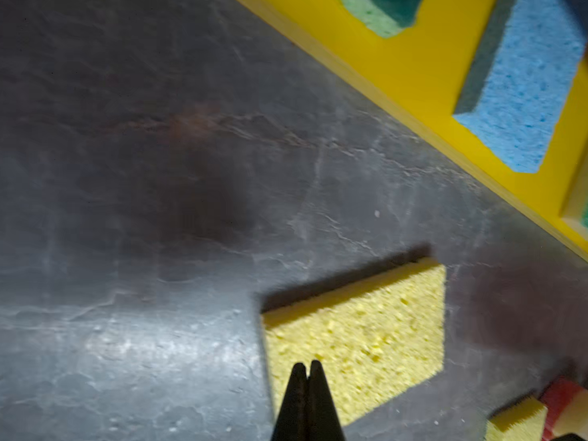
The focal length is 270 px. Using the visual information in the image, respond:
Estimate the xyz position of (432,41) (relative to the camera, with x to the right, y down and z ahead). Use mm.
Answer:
(73, -88, 139)

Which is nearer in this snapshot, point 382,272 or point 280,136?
point 280,136

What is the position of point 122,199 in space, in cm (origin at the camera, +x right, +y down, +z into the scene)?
(-6.8, -0.8, 11.1)

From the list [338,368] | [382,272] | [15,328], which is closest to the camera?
[15,328]

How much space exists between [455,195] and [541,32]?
0.095m

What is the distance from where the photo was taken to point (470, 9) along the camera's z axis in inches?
5.66

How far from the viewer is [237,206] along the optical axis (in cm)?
12.8

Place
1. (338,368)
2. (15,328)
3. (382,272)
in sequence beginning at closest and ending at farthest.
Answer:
(15,328) < (338,368) < (382,272)

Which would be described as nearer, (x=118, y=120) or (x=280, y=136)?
(x=118, y=120)

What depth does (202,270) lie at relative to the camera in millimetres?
127

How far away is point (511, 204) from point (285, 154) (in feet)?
0.634

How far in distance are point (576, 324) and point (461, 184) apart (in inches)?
10.76

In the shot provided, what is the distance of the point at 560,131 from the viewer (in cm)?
19.6

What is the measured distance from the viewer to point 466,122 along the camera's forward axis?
0.150 m

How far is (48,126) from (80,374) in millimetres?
93

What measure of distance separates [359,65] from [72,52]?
11.3 cm

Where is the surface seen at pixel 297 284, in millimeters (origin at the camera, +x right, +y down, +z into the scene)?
(2, 33, 148)

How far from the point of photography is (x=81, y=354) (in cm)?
11.5

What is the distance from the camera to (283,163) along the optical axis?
133 millimetres

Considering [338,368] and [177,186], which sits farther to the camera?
[338,368]

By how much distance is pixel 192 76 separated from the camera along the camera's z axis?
0.113m

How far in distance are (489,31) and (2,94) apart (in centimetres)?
22.0

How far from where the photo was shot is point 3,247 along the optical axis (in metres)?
0.101
